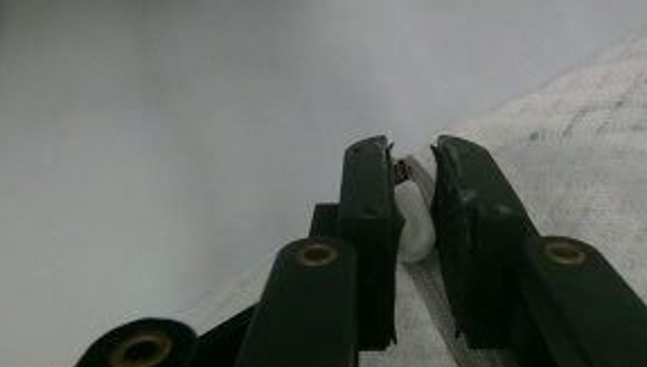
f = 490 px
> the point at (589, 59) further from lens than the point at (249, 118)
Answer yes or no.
No
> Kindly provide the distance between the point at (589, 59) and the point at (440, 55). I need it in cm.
4.0 cm
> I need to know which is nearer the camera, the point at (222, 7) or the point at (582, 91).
The point at (582, 91)
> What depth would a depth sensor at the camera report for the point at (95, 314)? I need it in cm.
15.0 cm
